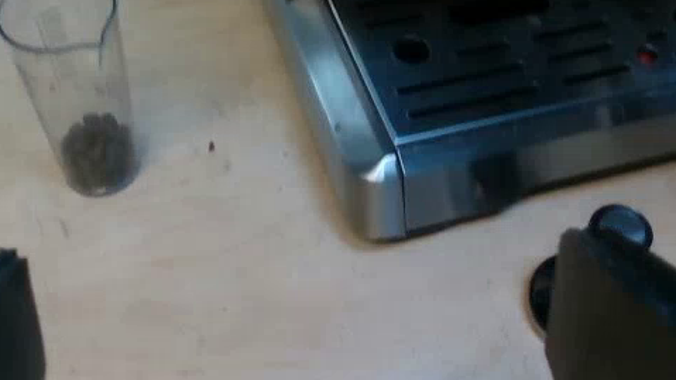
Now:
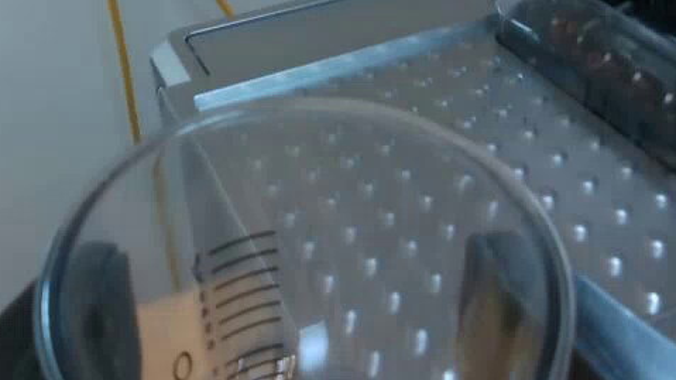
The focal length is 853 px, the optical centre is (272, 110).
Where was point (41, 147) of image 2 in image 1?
out of view
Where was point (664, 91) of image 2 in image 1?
out of view
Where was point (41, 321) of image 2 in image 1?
on the gripper
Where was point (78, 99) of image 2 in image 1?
out of view
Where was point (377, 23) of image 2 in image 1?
out of view
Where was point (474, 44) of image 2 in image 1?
out of view
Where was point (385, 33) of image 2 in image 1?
out of view
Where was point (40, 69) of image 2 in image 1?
out of view
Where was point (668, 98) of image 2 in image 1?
out of view
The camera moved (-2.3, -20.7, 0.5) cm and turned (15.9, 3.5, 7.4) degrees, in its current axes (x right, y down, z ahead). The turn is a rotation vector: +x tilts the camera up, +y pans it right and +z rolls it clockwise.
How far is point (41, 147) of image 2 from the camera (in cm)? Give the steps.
Same point in image 1: out of view, so can't triangulate
Depth by eye ≈ 111.6 cm
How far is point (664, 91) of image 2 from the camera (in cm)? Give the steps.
Same point in image 1: out of view, so can't triangulate
Depth by eye ≈ 32.1 cm
